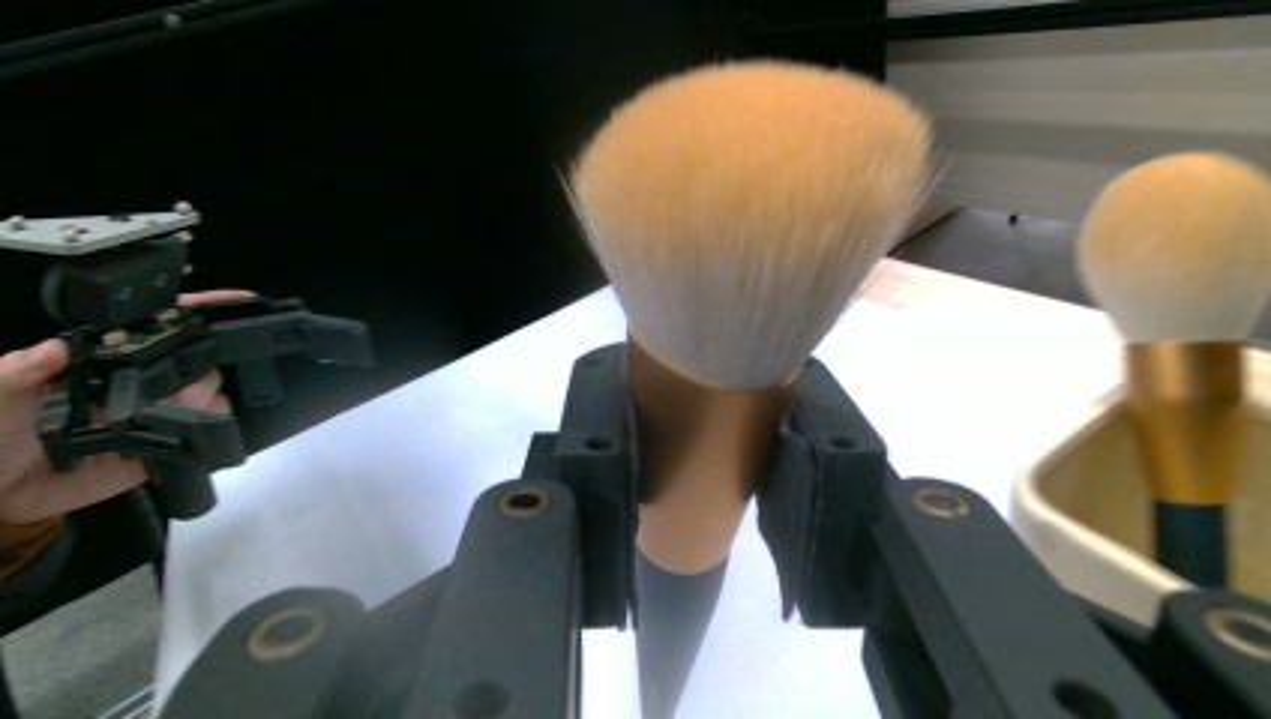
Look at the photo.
Q: Let me know the length of the gold ferrule @ (x=1185, y=375).
A: roughly 4.5 cm
